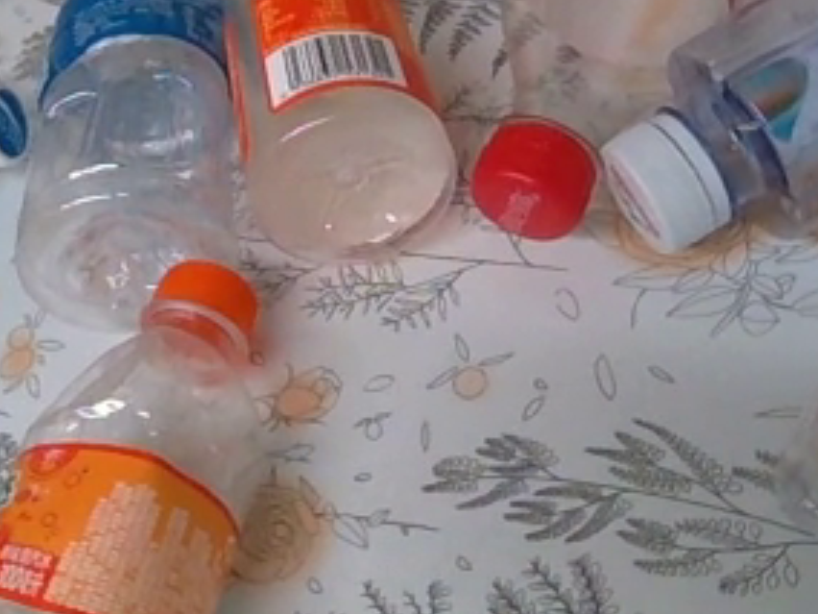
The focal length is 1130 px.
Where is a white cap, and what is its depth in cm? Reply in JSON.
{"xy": [661, 168], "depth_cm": 26.9}
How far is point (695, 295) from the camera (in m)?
0.29
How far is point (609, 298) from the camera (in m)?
0.30
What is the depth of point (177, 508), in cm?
25.8
